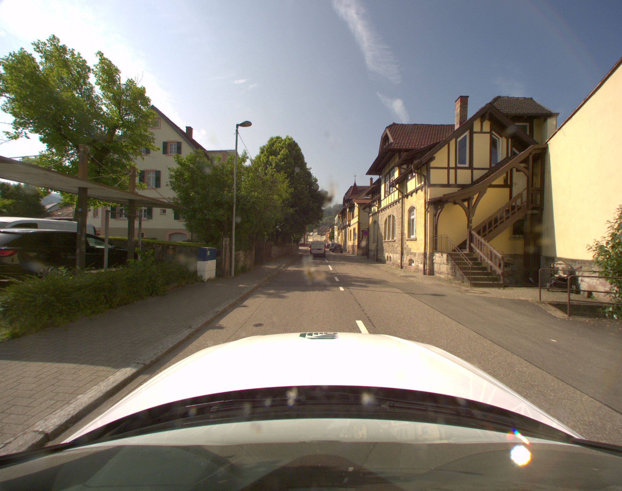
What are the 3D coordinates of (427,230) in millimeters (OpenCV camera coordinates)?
(5788, -676, 12055)

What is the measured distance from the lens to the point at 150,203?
27.7 feet

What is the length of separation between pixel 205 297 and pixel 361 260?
16.9m

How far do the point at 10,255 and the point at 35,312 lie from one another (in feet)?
9.86

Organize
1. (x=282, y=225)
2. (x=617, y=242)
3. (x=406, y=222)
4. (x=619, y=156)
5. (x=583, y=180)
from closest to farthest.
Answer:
(x=617, y=242)
(x=619, y=156)
(x=583, y=180)
(x=406, y=222)
(x=282, y=225)

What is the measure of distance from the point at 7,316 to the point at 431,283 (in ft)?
37.0

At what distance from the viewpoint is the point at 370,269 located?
14.3m

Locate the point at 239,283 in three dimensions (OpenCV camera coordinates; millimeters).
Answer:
(-2634, 1342, 8038)

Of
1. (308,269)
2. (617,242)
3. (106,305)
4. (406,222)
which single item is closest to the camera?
(106,305)

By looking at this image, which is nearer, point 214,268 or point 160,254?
point 214,268

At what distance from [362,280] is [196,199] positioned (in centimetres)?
746

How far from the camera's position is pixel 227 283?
8.03 metres

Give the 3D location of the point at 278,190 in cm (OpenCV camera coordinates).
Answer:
(-180, -258, 1134)

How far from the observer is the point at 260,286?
8162 millimetres

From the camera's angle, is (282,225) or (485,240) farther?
(282,225)

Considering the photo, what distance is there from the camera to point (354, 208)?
37629mm

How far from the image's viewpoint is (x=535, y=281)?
10.7 meters

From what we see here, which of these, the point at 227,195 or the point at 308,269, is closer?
the point at 227,195

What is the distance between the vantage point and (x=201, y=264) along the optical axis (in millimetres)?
8364

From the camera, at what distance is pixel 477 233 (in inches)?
408

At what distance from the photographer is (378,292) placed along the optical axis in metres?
7.32

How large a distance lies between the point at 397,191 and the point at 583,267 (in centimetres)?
1047

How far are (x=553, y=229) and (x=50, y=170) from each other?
51.9 feet
